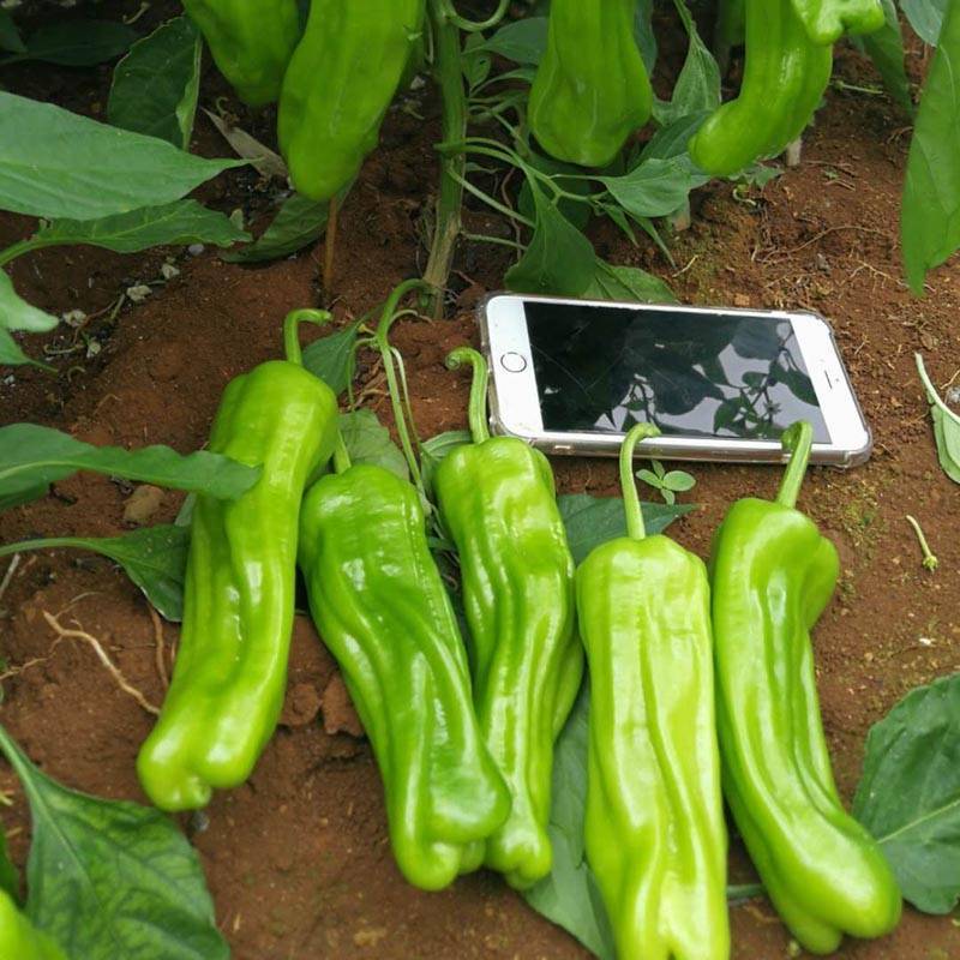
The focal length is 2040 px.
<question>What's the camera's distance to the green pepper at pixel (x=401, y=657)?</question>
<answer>Roughly 67.0 centimeters from the viewpoint.</answer>
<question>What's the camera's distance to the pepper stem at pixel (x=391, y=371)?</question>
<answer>Roughly 75.7 centimeters from the viewpoint.</answer>
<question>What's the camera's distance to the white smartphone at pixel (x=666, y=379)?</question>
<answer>Roughly 81.1 centimeters from the viewpoint.</answer>
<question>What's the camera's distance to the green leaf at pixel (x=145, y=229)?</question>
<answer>Roughly 73.1 centimeters from the viewpoint.</answer>
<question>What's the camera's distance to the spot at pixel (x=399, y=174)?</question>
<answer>Roughly 88.9 centimeters from the viewpoint.</answer>
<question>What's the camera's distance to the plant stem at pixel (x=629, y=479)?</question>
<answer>Roughly 70.6 centimeters from the viewpoint.</answer>
